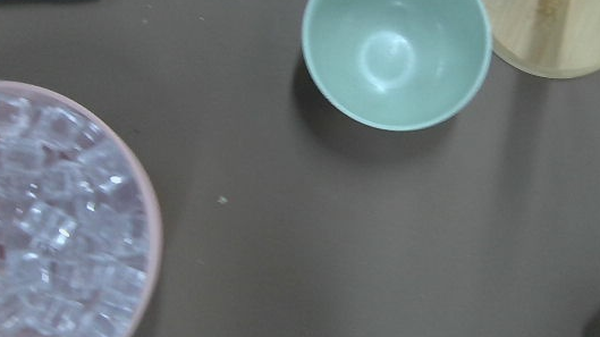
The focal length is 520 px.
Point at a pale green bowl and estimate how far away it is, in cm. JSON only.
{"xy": [396, 32], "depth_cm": 42.0}
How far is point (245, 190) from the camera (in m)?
0.411
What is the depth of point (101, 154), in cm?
33.6
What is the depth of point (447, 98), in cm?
38.6
